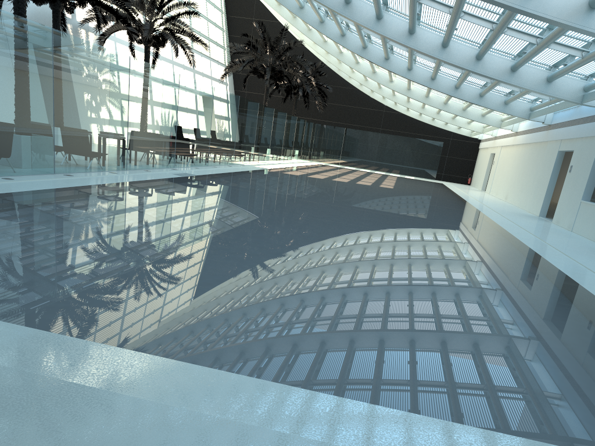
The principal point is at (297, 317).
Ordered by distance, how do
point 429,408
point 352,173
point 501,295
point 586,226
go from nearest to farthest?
point 429,408, point 501,295, point 586,226, point 352,173

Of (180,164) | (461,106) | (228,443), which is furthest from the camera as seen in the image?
(461,106)

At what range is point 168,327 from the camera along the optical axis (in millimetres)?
3641

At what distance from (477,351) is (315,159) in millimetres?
35821

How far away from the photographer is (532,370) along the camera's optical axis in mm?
3862

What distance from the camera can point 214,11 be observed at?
1377 inches

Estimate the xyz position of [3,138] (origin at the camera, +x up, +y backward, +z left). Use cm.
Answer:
(310, -879, 510)

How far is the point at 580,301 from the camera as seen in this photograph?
6.33 metres

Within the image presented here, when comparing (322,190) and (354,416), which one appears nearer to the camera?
(354,416)

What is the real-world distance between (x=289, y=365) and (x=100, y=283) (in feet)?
6.62

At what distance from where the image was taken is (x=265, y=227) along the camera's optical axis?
8117 millimetres

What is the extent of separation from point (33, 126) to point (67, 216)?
12.8ft

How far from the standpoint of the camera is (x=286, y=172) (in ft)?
71.8

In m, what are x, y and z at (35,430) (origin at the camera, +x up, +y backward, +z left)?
(-0.49, -2.21, 1.14)

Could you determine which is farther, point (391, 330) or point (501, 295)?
point (501, 295)

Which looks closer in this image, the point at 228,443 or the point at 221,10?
the point at 228,443

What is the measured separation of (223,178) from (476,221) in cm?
735

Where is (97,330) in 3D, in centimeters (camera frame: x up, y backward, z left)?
(-9, -341, 134)

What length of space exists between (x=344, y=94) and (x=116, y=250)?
35.9m

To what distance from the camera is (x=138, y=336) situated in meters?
3.41

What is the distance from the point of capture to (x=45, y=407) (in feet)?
7.82

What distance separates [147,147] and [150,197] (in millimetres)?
5115

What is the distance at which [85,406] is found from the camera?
2.44 m
